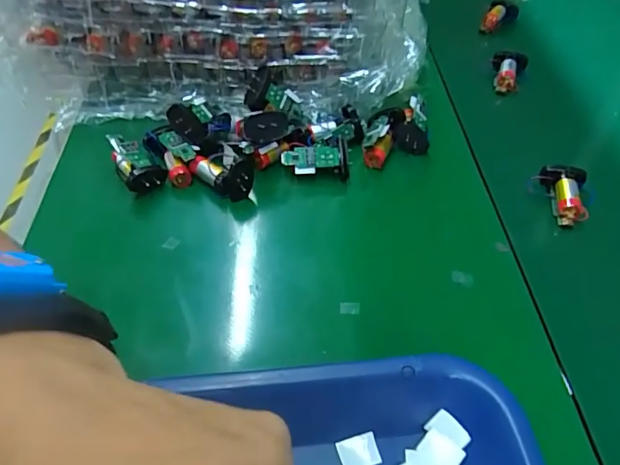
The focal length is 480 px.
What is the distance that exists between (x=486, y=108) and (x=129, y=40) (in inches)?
16.69

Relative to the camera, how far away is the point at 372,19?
0.378 meters

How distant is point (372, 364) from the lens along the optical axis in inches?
9.78

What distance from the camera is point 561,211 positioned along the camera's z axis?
1.175 feet

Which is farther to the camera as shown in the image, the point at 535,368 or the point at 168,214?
the point at 535,368

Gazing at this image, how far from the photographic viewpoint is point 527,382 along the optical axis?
61.0 cm

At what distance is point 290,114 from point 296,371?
222 millimetres

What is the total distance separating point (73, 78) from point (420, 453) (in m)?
0.392

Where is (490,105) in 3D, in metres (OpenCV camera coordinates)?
(0.226, -0.158, 0.602)

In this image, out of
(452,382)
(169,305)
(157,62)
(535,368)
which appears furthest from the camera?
(535,368)

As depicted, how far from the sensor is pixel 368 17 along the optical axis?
37.5cm

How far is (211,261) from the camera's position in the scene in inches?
12.96

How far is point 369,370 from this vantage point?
24.7 centimetres

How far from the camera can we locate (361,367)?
0.247 m

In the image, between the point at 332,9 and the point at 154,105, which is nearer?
the point at 332,9

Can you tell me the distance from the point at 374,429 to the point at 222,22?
0.304 m

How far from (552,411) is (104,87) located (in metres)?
0.616

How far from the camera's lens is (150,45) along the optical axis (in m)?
0.420

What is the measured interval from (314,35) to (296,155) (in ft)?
0.322

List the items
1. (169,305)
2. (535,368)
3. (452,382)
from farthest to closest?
(535,368) → (169,305) → (452,382)

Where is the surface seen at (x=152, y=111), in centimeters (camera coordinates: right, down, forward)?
(-13.8, -10.7, 42.3)

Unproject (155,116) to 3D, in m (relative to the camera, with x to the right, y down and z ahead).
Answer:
(-0.136, -0.102, 0.424)

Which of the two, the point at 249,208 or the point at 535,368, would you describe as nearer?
the point at 249,208
